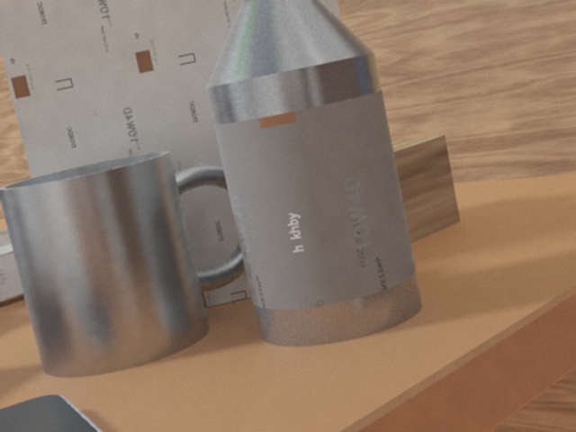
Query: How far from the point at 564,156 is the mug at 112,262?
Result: about 55cm
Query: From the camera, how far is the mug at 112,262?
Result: about 38cm
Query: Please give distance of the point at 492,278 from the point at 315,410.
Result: about 14cm
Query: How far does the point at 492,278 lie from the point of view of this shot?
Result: about 41cm
